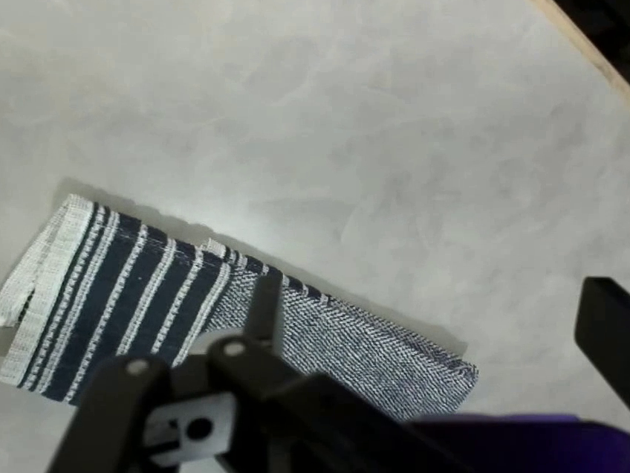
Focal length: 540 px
### Point to the towel, then give the depth in m. Answer "not visible" if you can't see it.
(369, 349), 0.434 m

### Is the camera closer to the spot at pixel (434, 396) than to the spot at pixel (339, 461)?
No

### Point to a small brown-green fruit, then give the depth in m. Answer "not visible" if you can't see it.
not visible

### Compared with the spot at pixel (140, 366), is the spot at pixel (343, 440) farther from the camera?
No

